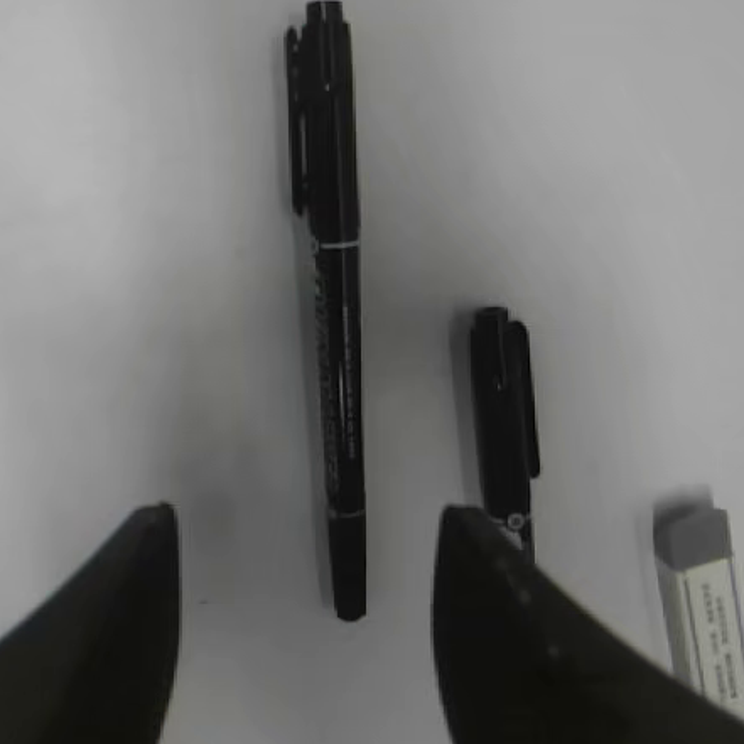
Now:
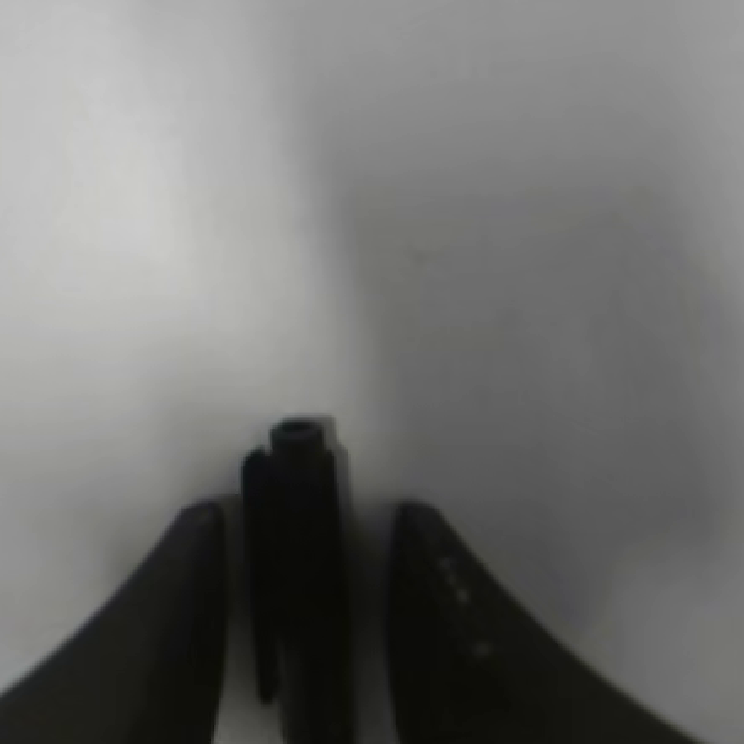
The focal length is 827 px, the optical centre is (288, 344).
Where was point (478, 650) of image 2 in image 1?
on the gripper
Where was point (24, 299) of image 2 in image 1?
out of view
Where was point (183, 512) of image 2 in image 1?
on the gripper
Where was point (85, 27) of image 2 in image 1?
out of view
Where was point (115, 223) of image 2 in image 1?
out of view
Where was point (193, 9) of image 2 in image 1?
out of view
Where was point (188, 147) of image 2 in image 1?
out of view
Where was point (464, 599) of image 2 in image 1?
on the gripper
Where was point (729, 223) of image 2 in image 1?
out of view
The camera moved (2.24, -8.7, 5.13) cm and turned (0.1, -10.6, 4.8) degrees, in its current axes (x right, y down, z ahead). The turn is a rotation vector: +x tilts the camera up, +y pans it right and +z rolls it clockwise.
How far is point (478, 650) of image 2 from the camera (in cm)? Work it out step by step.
Same point in image 1: it moves with the camera, so can't triangulate
Depth ≈ 8.0 cm
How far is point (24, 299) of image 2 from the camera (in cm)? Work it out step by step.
Same point in image 1: out of view, so can't triangulate
Depth ≈ 11.6 cm
